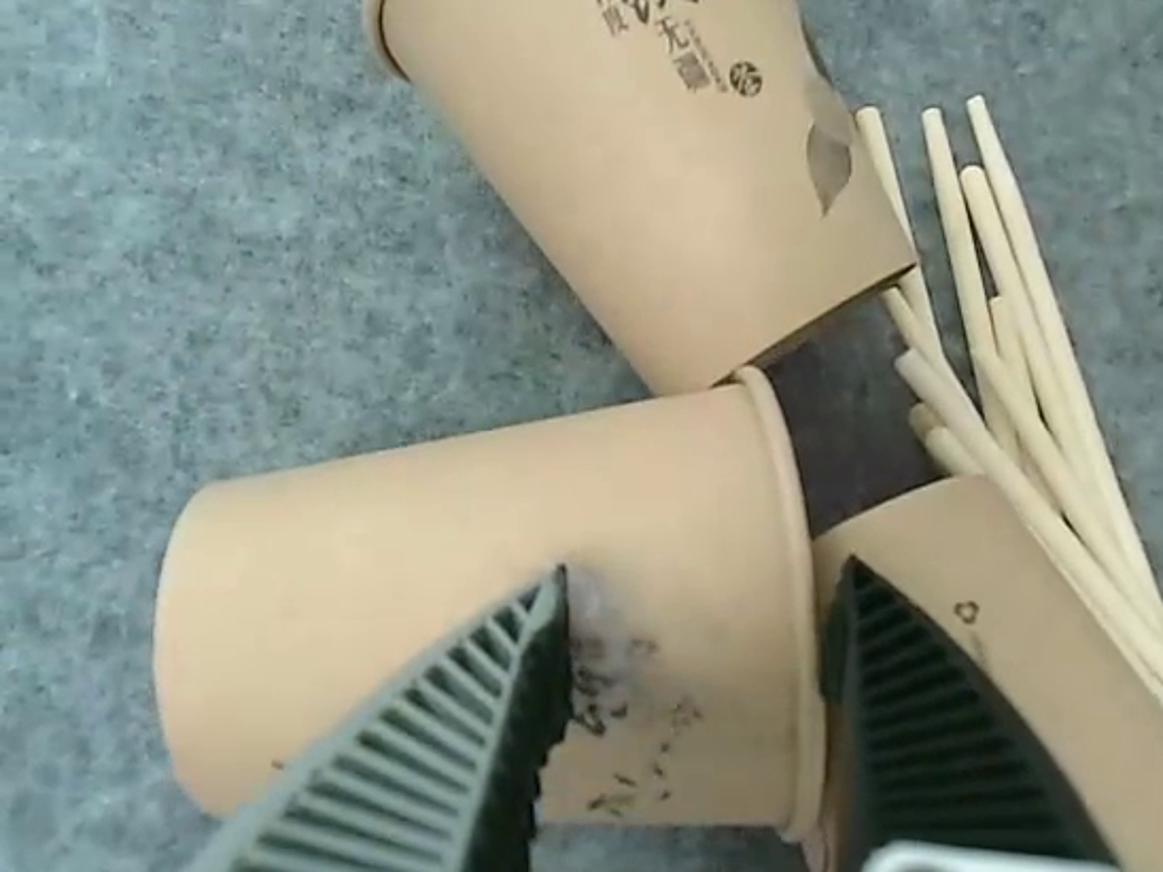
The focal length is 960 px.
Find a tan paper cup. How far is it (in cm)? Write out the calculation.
Pixel: (308, 580)
Edges: (155, 653), (811, 600)
Span in the image = √((811 - 155)² + (653 - 600)²) = 658 px
Actual span ≈ 9.5 cm
Distance from the camera = focal length · actual span / span in the image = 960 · 9.5 / 658 = 13.9 cm
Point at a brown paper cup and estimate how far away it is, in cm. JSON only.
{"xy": [949, 544], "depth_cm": 14.0}
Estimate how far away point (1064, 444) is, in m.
0.189
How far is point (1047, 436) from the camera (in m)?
0.187
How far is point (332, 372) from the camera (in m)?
0.193
